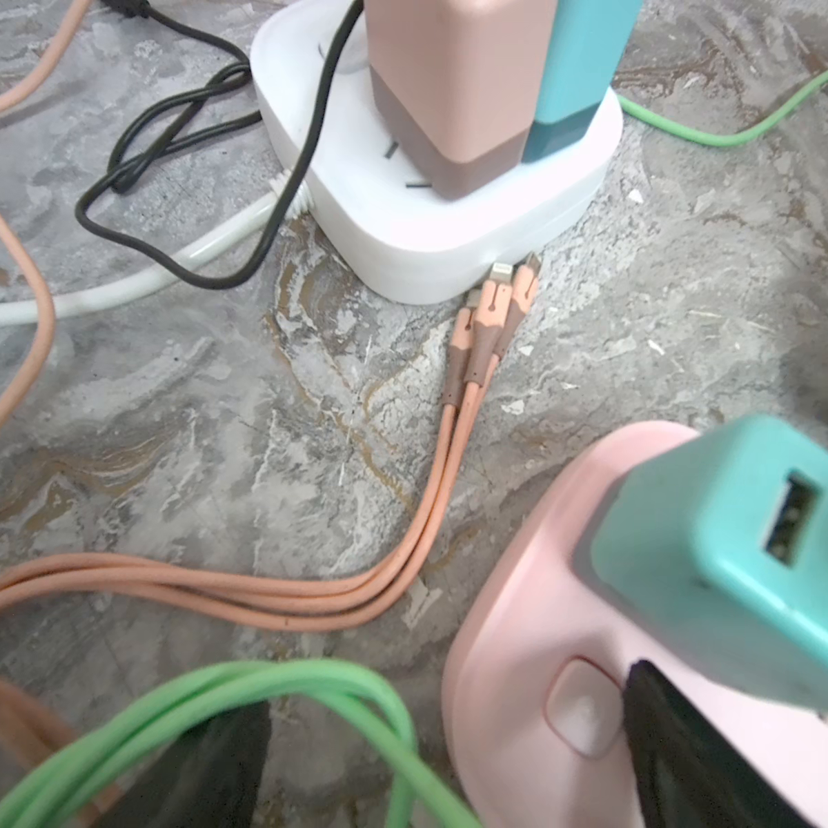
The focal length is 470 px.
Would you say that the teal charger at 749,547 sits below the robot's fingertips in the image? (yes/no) no
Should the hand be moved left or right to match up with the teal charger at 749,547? right
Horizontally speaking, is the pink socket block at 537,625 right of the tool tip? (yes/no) yes
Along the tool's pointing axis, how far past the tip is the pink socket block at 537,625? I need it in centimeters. 0.8 centimeters
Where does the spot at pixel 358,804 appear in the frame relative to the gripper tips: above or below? below
